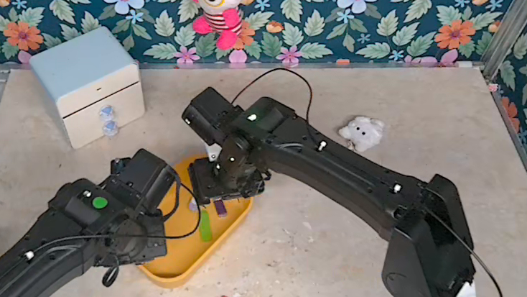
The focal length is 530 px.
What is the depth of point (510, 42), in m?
1.186
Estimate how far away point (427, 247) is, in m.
0.528
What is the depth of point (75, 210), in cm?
55.0
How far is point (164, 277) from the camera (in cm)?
84.9
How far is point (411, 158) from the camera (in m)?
1.072
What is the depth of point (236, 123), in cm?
66.5
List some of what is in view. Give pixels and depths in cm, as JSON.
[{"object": "white mini drawer cabinet", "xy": [95, 82], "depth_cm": 98.5}]
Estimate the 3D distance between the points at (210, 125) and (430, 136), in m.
0.602
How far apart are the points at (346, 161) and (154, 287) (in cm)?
45.7
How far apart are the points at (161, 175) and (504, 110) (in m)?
0.932
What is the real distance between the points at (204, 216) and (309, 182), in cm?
41.1
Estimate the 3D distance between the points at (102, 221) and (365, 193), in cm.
28.1
